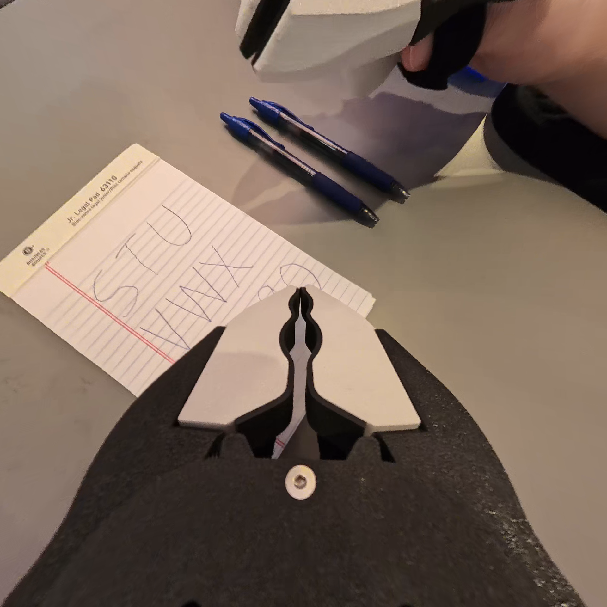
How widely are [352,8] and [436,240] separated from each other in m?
0.136

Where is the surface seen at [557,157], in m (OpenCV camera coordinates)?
(0.190, -0.109, 0.191)

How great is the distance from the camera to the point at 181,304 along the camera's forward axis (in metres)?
0.158

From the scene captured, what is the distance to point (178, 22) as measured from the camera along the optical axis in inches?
8.61

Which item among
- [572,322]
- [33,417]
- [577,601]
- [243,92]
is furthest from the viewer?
[243,92]

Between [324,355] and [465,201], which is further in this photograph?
[465,201]

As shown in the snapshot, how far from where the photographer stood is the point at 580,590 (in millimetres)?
132

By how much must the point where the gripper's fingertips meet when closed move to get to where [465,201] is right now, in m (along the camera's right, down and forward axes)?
(0.122, -0.068, 0.045)

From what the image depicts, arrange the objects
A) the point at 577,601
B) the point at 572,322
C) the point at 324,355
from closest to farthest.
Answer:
1. the point at 577,601
2. the point at 324,355
3. the point at 572,322

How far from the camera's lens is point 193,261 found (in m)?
0.165

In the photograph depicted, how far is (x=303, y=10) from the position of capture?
0.080 meters

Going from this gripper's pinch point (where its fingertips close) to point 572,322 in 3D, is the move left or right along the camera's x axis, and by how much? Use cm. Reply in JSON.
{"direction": "right", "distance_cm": 18.0}

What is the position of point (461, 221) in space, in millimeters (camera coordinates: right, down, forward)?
(115, -59, 185)

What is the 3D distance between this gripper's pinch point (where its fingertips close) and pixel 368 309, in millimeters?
48

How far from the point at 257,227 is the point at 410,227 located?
0.355 feet

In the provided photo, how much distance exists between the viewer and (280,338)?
0.298 ft

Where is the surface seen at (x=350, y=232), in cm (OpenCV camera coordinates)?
(3.3, -4.9, 17.8)

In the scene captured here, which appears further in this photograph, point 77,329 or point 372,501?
point 77,329

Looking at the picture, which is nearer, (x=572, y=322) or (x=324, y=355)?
(x=324, y=355)

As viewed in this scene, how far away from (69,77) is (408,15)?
25.9 cm

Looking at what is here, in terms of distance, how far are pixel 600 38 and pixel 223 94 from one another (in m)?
0.228

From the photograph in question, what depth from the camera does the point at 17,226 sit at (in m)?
0.165

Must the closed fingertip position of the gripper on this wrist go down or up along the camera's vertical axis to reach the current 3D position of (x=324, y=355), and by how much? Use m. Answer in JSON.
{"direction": "down", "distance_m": 0.025}

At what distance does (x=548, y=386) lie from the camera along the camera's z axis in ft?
0.519

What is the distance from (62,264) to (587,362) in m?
0.339

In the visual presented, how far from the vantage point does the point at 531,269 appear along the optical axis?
178 mm

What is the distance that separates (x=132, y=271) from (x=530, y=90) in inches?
12.47
